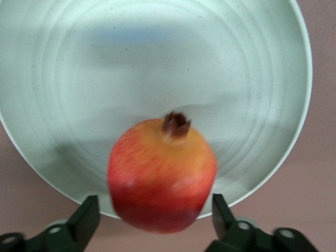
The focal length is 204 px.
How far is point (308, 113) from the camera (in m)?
0.170
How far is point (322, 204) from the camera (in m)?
0.210
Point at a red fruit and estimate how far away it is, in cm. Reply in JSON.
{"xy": [162, 175], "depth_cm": 12.2}
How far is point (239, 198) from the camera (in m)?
0.174
